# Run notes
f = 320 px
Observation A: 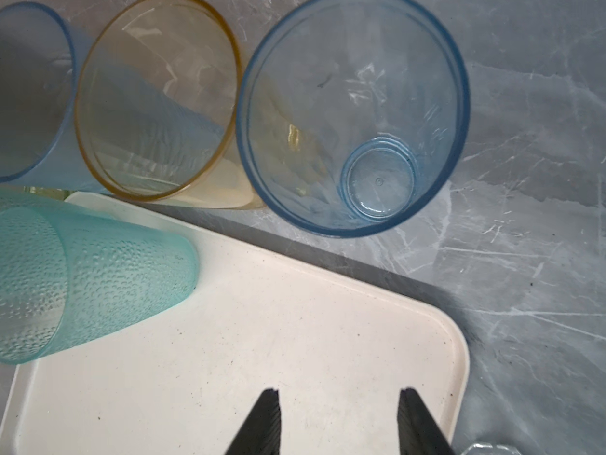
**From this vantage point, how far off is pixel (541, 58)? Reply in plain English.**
Pixel (541, 58) has a depth from the camera of 20.7 cm.

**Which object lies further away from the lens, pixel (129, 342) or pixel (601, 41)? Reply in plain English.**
Of pixel (129, 342) and pixel (601, 41), the more distant from the viewpoint is pixel (129, 342).

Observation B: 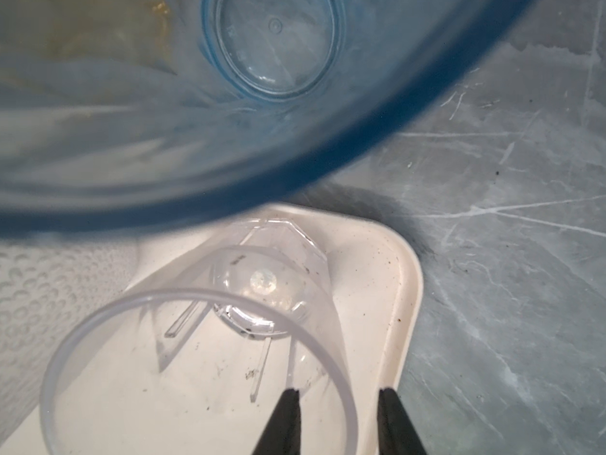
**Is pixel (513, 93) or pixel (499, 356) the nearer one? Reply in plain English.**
From the camera's viewpoint, the closer of pixel (513, 93) and pixel (499, 356) is pixel (513, 93).

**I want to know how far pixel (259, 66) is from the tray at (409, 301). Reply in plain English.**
The distance from pixel (259, 66) to the tray at (409, 301) is 13.0 cm.

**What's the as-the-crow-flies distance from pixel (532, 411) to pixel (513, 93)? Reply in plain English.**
A string stretched from pixel (532, 411) to pixel (513, 93) would measure 18.3 cm.

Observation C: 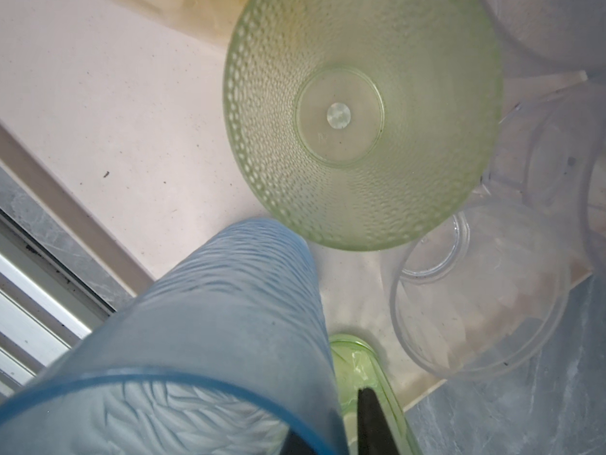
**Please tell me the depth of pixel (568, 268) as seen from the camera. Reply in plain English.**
From the viewpoint of this photo, pixel (568, 268) is 19.8 cm away.

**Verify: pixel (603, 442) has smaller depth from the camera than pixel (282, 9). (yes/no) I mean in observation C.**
no

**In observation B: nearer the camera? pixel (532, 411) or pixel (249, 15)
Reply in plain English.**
Between pixel (532, 411) and pixel (249, 15), the one that comes first in depth is pixel (249, 15).

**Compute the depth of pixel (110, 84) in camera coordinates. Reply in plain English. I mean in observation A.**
From where the picture was taken, pixel (110, 84) is about 15.9 cm away.

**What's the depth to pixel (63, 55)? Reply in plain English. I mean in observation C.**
From where the picture was taken, pixel (63, 55) is about 17.8 cm away.

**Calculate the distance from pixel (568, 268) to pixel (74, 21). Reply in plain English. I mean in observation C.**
The segment joining pixel (568, 268) and pixel (74, 21) has a length of 31.5 cm.

